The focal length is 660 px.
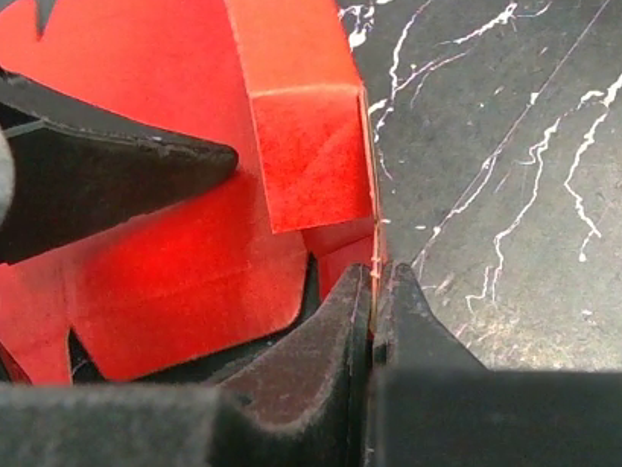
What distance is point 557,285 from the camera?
0.661ft

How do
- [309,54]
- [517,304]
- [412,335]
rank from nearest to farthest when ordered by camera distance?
[412,335] → [309,54] → [517,304]

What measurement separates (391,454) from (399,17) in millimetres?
230

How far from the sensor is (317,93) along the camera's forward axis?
130 mm

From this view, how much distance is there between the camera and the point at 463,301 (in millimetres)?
207

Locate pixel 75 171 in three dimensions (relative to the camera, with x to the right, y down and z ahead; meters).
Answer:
(-0.059, -0.016, 0.178)

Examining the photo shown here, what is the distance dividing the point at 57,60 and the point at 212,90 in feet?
0.212

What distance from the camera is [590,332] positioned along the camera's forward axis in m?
0.195

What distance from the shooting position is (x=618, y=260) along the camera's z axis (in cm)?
19.9

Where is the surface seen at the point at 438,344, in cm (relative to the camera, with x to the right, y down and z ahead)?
(1.8, 1.6, 9.3)

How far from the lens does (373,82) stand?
0.236 m

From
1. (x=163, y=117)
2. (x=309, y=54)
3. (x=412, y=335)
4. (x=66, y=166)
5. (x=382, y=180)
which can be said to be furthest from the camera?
(x=163, y=117)

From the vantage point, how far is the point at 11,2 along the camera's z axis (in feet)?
0.919

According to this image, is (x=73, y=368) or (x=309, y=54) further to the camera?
(x=73, y=368)

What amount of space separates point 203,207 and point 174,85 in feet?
0.167

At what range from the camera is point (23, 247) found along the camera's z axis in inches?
7.81

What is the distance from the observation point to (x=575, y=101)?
0.217 metres

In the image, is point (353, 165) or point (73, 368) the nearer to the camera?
point (353, 165)

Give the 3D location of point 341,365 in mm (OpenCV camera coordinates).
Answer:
(4, 17, 87)

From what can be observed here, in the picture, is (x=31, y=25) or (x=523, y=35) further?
(x=31, y=25)

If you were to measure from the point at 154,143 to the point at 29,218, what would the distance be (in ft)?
0.121

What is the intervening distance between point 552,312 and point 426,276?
0.042 meters

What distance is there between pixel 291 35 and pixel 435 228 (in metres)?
0.099
